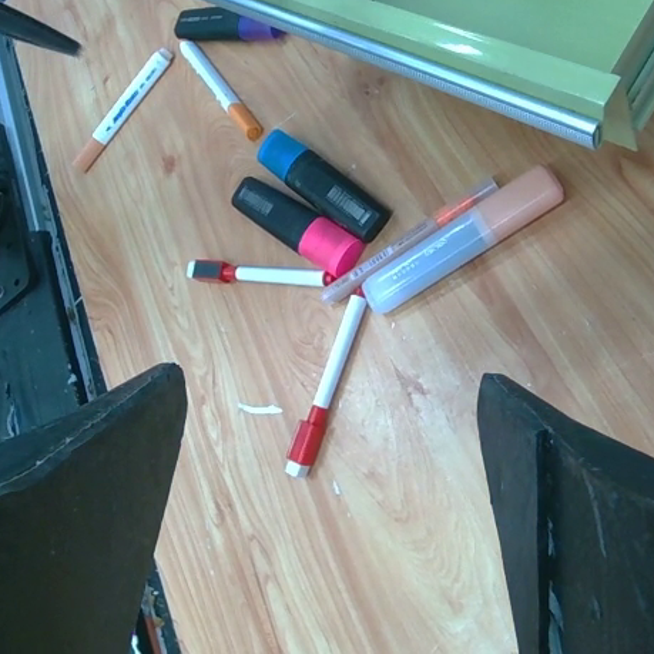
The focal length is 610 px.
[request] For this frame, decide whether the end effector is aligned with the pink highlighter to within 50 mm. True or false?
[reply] False.
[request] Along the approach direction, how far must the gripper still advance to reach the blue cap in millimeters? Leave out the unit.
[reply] 248
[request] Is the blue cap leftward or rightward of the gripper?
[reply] left
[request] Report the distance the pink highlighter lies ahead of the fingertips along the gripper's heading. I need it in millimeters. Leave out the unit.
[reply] 189
